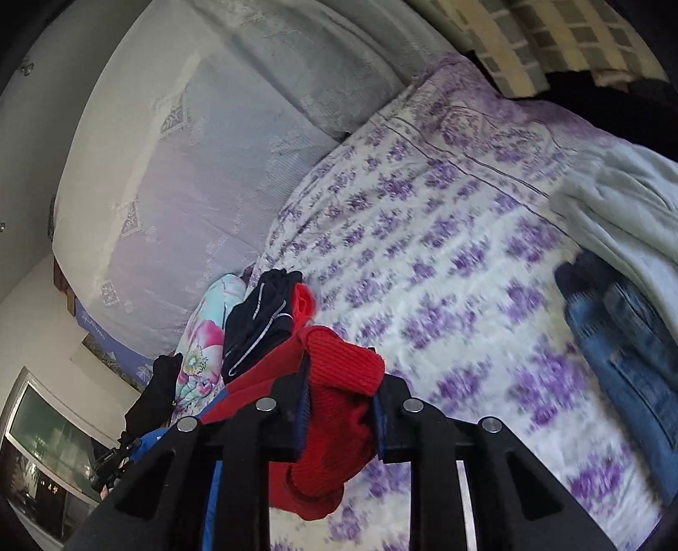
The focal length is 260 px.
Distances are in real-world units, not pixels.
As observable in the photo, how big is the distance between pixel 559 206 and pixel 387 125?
454mm

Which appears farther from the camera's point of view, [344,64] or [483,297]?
[344,64]

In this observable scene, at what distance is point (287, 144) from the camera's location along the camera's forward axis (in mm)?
636

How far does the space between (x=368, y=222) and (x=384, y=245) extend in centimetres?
10.6

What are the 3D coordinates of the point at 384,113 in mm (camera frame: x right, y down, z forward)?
(115, -417, 572)

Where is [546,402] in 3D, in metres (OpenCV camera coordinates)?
(0.158, 0.094, 0.135)

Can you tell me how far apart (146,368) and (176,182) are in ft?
4.388

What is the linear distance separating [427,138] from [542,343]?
478mm

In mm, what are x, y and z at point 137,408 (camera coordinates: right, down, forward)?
(-865, 552, 759)

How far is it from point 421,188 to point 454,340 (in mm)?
350

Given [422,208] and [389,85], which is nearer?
[422,208]

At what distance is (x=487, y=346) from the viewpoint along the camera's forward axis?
8.32 inches

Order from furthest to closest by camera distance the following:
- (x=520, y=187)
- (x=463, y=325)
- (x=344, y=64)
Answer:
(x=344, y=64) → (x=520, y=187) → (x=463, y=325)

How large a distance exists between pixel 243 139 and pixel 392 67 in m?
0.454

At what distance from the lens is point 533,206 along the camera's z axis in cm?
25.8

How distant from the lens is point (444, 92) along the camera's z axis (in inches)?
17.66

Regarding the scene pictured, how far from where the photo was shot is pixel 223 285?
2.889 ft

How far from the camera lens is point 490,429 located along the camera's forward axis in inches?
2.26

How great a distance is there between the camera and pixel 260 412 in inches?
2.72

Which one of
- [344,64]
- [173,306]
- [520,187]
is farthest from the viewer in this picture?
[173,306]

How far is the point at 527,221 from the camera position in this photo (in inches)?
10.02

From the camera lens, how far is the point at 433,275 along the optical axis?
33.4 cm

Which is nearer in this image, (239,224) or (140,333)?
(239,224)
